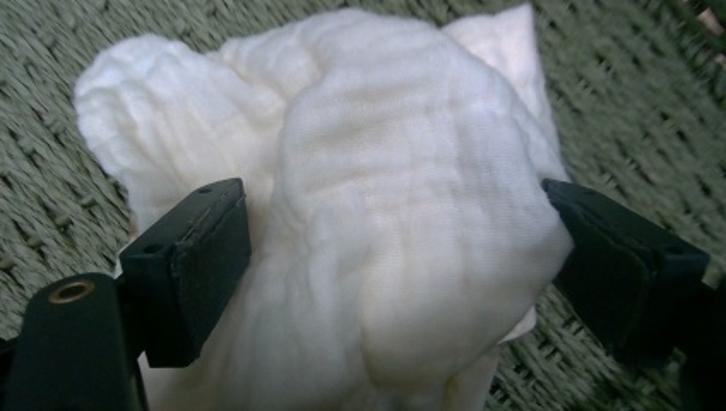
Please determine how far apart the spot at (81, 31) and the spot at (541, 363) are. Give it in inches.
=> 7.2 inches
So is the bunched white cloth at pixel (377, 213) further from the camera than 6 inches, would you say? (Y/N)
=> N
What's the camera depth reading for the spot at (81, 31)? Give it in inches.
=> 4.7 inches
